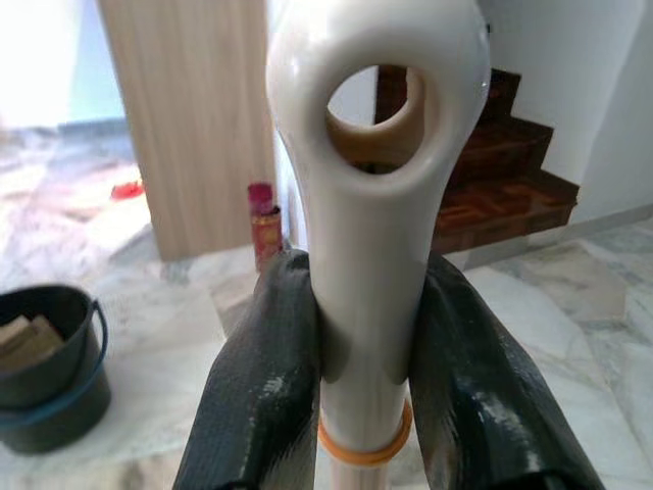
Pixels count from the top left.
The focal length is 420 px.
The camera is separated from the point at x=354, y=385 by 8.4 cm.
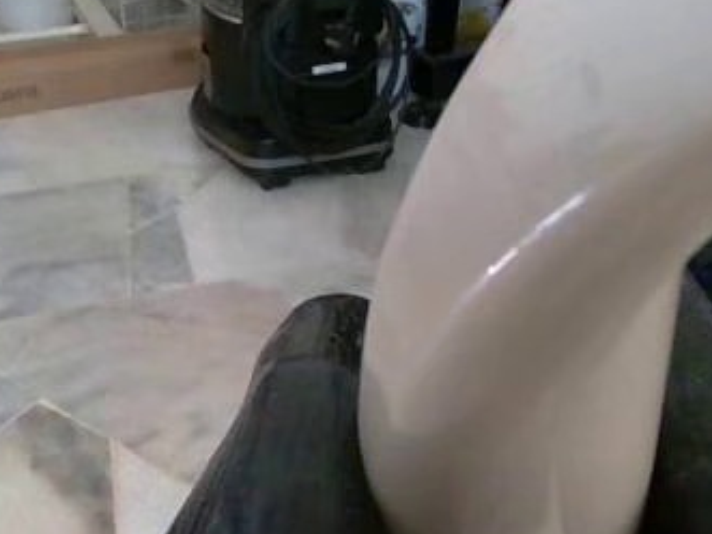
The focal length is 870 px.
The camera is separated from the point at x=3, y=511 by 86.0 cm.
